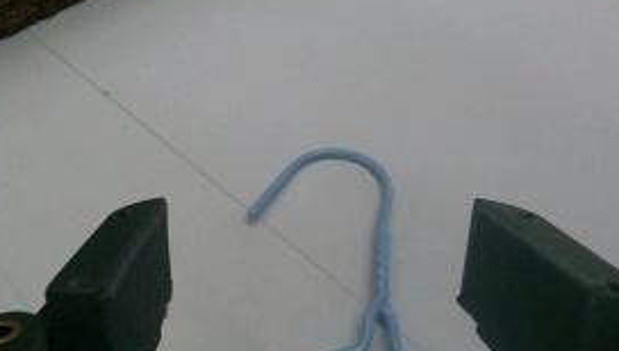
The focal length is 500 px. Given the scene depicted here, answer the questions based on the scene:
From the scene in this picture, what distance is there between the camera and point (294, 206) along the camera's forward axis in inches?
8.48

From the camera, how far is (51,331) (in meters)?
0.066

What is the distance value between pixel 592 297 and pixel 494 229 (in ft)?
0.082

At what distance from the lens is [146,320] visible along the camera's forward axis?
82 millimetres

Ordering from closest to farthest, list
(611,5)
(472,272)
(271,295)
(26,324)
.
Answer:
(26,324) → (472,272) → (271,295) → (611,5)

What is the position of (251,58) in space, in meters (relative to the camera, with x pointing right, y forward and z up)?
(-0.034, 0.285, 0.066)

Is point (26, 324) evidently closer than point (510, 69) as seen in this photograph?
Yes

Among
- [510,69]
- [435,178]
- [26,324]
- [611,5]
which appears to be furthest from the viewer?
[611,5]

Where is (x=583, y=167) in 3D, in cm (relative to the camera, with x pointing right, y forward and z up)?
(12.3, 23.4, 0.3)

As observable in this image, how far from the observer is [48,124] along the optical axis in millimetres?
248

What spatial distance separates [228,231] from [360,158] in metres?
0.071

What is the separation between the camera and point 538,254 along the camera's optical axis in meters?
0.083

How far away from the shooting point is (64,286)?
67mm

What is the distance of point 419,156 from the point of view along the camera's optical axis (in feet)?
0.776

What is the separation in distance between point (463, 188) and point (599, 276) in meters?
0.151

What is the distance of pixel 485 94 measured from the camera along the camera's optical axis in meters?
0.267

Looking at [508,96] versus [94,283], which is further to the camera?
[508,96]

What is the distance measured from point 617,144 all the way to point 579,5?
122mm

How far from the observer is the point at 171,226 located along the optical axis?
8.14 inches

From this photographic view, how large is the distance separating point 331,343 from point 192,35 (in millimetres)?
207

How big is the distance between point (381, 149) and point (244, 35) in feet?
0.391

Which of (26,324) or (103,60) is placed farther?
(103,60)

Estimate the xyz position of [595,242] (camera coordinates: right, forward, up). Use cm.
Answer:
(11.4, 20.6, -2.7)
